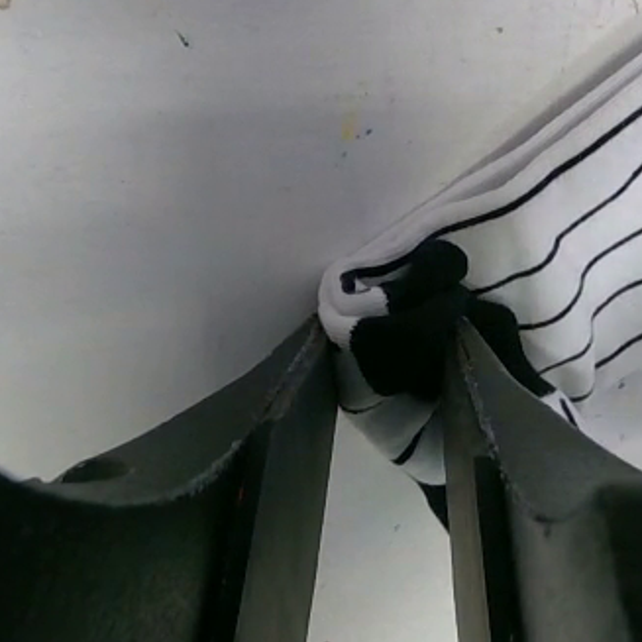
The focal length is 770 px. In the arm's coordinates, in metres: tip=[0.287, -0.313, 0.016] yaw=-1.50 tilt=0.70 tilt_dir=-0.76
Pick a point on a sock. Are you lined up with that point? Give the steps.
Sock: pixel (613, 238)
Spot straight below the gripper: (386, 329)
Error right in the image ~ 0.063 m
Error up in the image ~ 0.003 m
Image right, in the arm's axes = (cos(yaw), sin(yaw)) = (cos(-1.50), sin(-1.50)) = (0.071, -0.997)
Image up, in the arm's axes = (-sin(yaw), cos(yaw)) = (0.997, 0.071)
Move = error right * image right + error up * image up = 0.063 * (0.071, -0.997) + 0.003 * (0.997, 0.071) = (0.007, -0.063) m
Goal = tip + move = (0.287, -0.313) + (0.007, -0.063) = (0.294, -0.376) m
Length of the move = sqrt(0.007**2 + (-0.063)**2) = 0.063 m
Lined up (within 0.02 m)? 0.063 >= 0.02, so no
